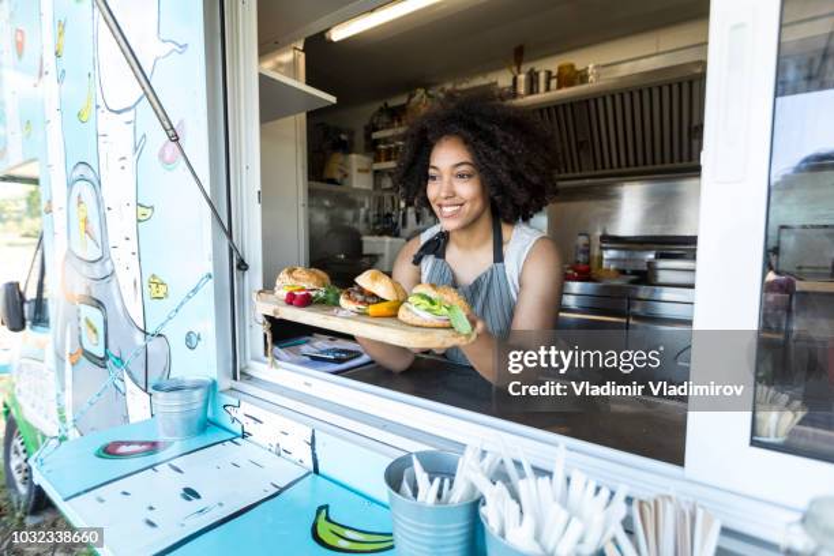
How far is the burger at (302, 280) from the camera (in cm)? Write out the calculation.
Edges: (273, 289), (331, 281)
Physical size ≈ 16.7 cm
Size in pixels = sqrt((331 - 273)^2 + (289 - 281)^2) = 59 px
Focal length ≈ 420 px
Depth = focal length * physical size / size in pixels = 420 * 16.7 / 59 = 118.9 cm
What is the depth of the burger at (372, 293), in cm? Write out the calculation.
Edges: (340, 294), (405, 294)
Physical size ≈ 16.5 cm
Size in pixels = 405 - 340 = 65 px
Depth = focal length * physical size / size in pixels = 420 * 16.5 / 65 = 106.6 cm
